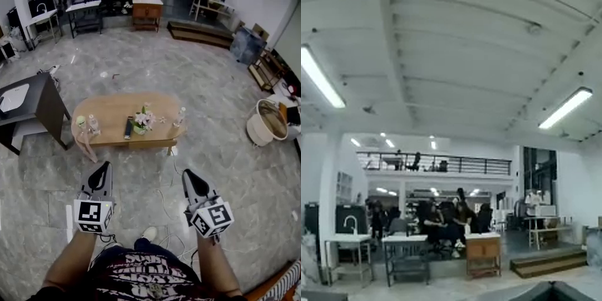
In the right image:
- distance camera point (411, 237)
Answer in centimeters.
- 332.8 centimeters.
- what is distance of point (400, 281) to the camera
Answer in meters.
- 3.144 meters.
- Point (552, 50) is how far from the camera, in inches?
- 72.3 inches.
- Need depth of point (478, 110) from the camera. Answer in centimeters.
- 331.5 centimeters.
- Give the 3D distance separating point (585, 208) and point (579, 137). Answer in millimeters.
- 1785 millimeters.
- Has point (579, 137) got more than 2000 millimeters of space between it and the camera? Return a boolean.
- True
